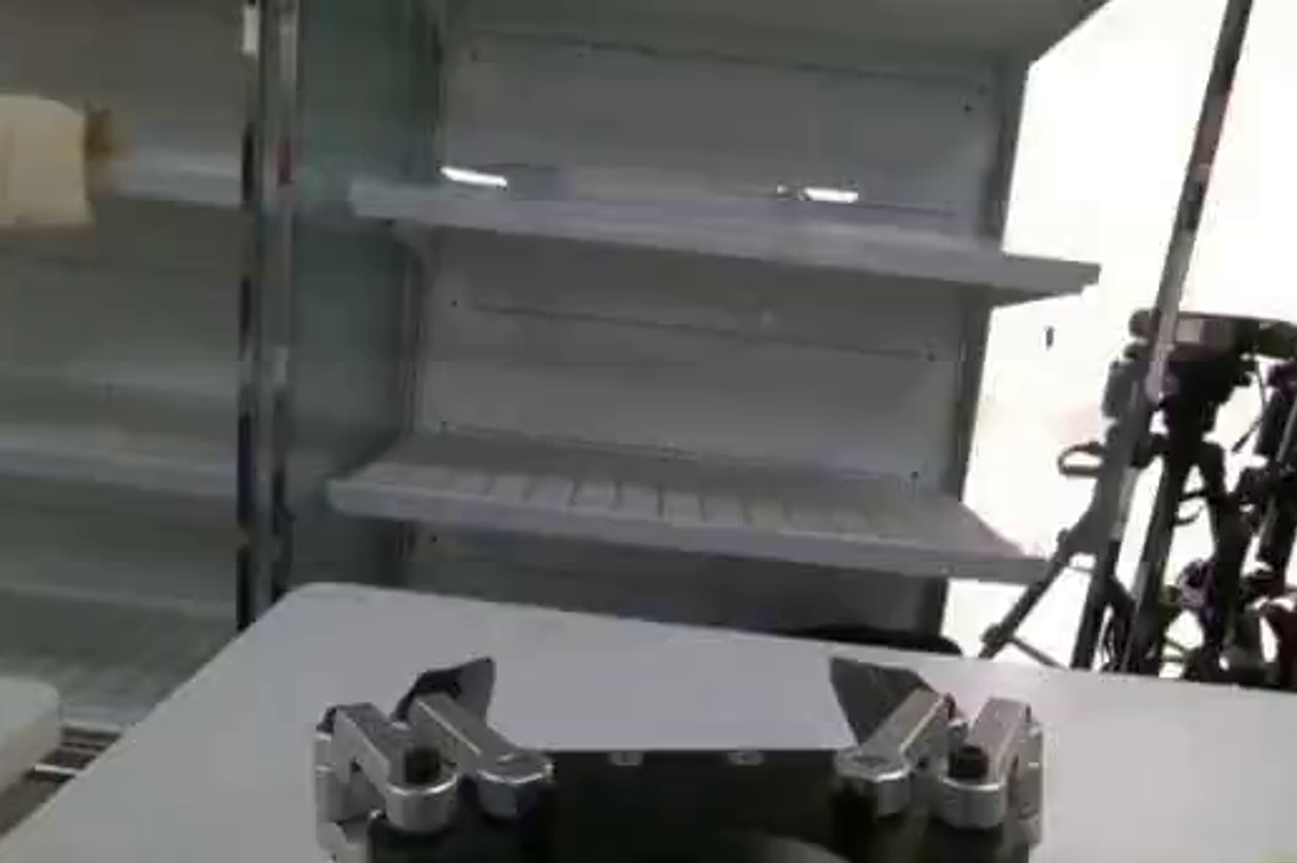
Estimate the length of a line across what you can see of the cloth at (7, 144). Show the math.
Physical size ≈ 14.7 cm
Edge pixels: (7, 96), (7, 227)
Size in pixels = 227 - 96 = 131 px
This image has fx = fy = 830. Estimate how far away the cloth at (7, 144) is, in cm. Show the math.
Distance = focal length · physical size / size in pixels = 830 · 14.7 / 131 = 93.1 cm
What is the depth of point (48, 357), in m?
1.381
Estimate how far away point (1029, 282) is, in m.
0.983
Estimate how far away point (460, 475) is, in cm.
114.8
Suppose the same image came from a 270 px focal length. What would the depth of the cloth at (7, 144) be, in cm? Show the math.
Distance = focal length · physical size / size in pixels = 270 · 14.7 / 131 = 30.3 cm
